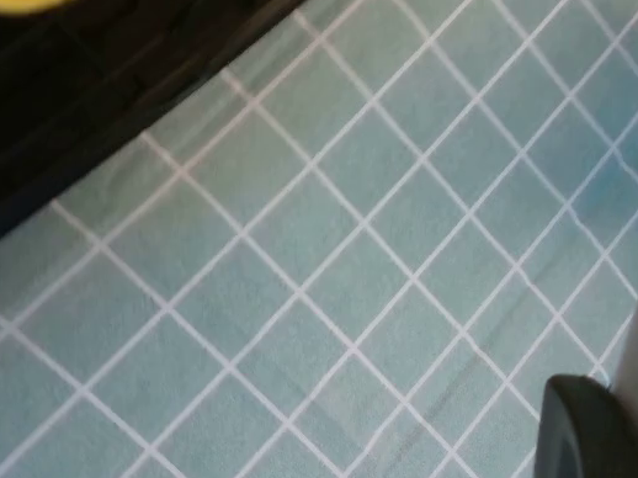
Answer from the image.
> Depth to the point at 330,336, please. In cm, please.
~35 cm.
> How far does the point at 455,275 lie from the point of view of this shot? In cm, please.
~38 cm.
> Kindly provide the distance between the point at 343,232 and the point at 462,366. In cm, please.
~10 cm.
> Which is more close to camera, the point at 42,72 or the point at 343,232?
The point at 42,72.
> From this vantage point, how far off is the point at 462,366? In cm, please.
~39 cm.
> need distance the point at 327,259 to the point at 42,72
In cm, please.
~15 cm.
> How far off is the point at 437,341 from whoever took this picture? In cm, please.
~38 cm.
